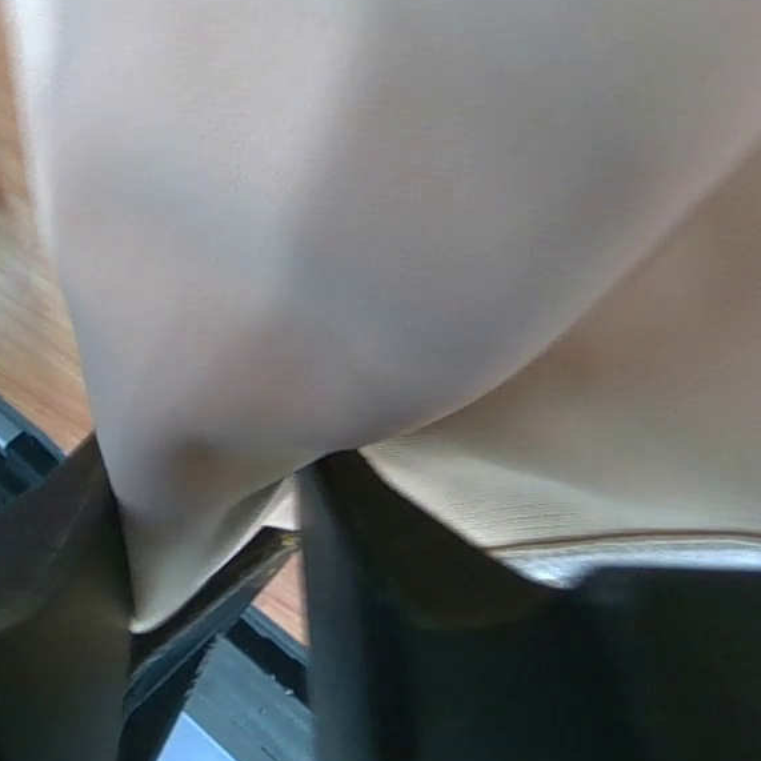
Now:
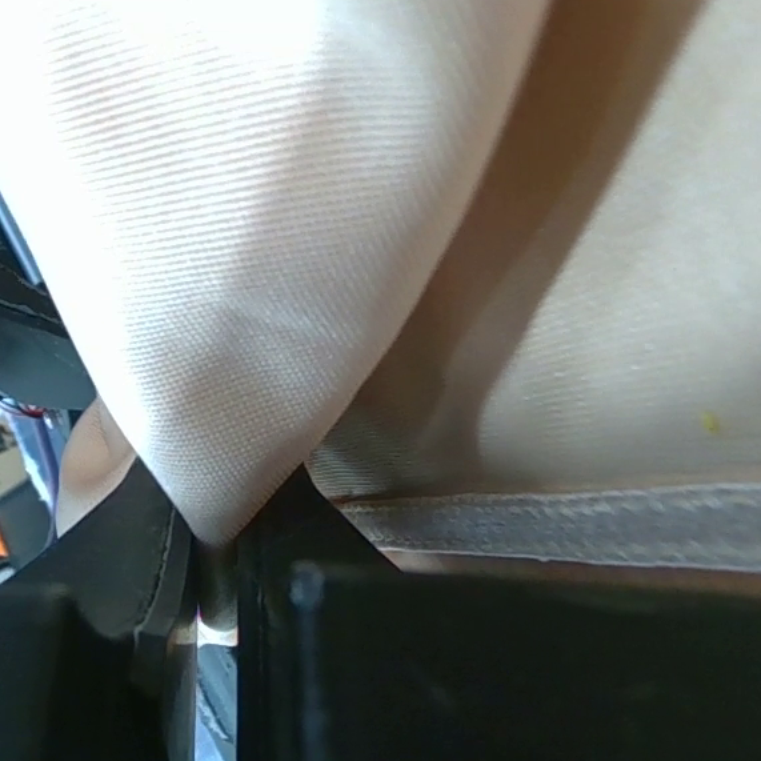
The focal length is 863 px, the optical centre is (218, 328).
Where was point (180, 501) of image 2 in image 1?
moved
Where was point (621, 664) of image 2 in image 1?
on the gripper
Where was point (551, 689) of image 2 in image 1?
on the gripper
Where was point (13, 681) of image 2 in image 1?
on the gripper
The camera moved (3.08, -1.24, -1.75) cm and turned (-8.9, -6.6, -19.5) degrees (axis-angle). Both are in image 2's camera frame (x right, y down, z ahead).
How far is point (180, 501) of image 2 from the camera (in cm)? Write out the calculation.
Same point in image 1: it moved, so can't triangulate
Depth ≈ 9.5 cm
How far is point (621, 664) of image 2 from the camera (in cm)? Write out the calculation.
Same point in image 1: it moves with the camera, so can't triangulate
Depth ≈ 3.2 cm
